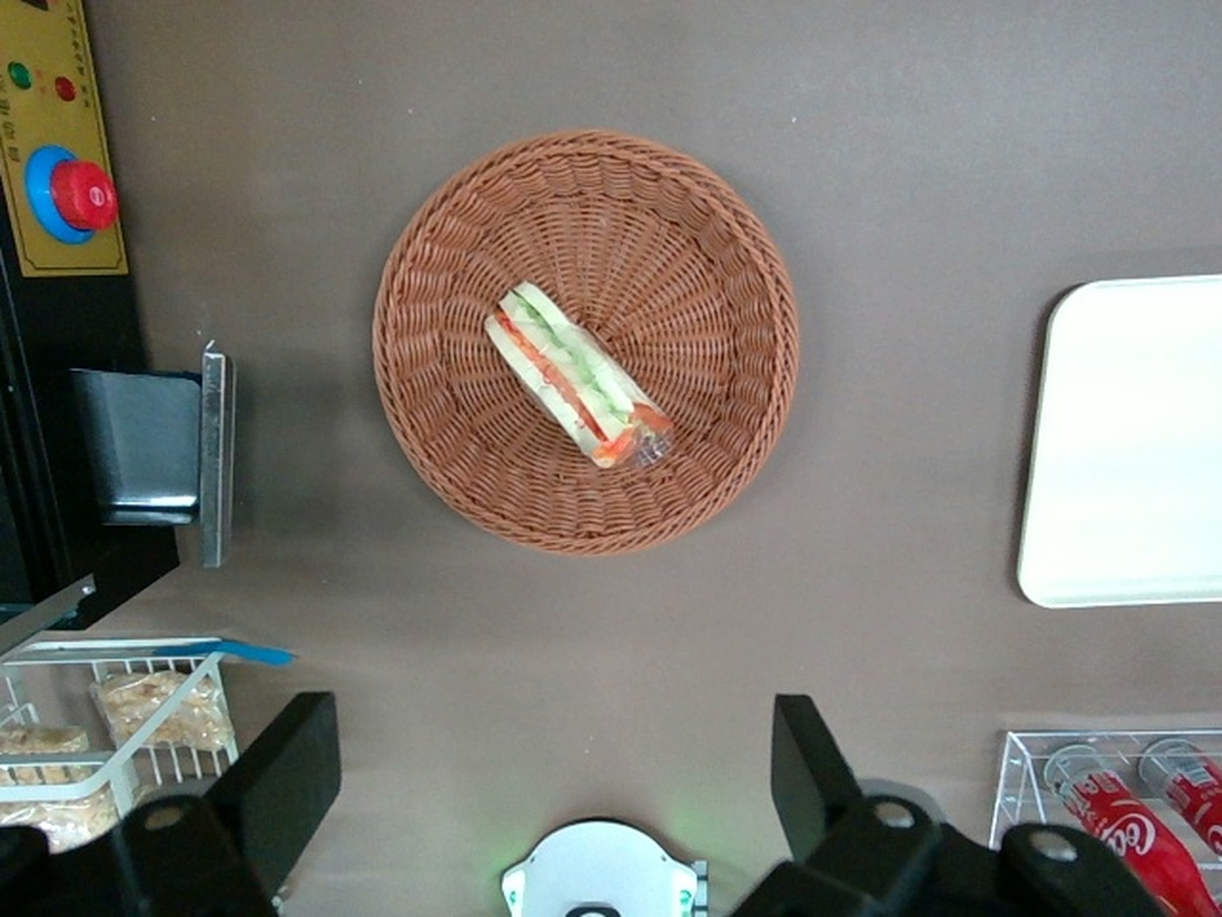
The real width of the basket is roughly 29.3 centimeters.
